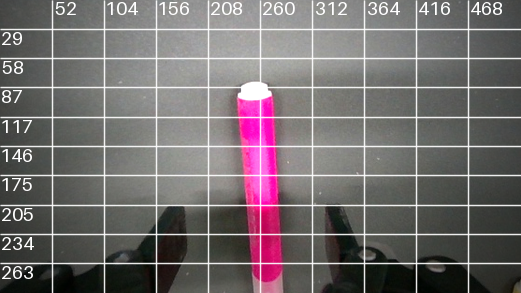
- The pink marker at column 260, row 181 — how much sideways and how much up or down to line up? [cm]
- Right: 0.2cm; up: 2.5cm.
